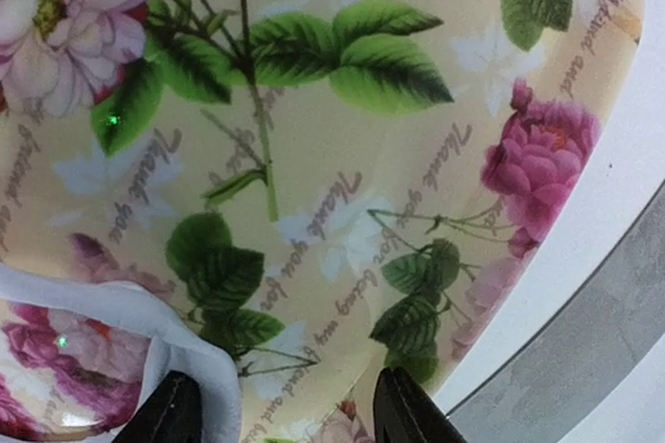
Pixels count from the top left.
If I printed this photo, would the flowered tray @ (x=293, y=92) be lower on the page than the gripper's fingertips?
no
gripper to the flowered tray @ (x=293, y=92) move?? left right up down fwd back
0.2 cm to the left, 6.3 cm up, 1.8 cm forward
